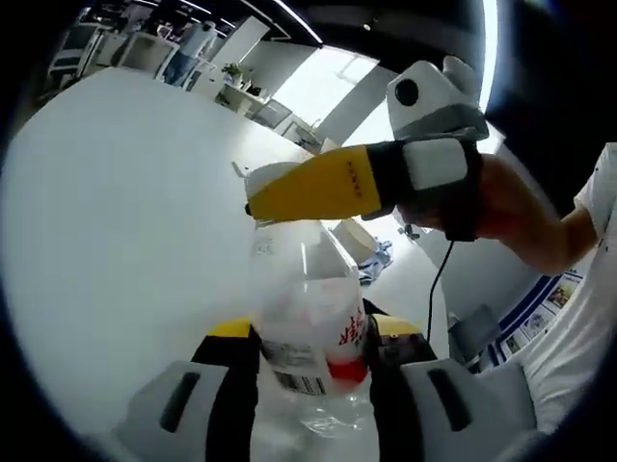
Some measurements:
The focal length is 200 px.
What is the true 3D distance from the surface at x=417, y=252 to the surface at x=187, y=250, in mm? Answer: Just about 1421 millimetres.
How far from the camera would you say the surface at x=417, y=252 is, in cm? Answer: It's 129.0 centimetres away.
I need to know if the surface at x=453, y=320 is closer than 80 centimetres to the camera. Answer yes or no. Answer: no
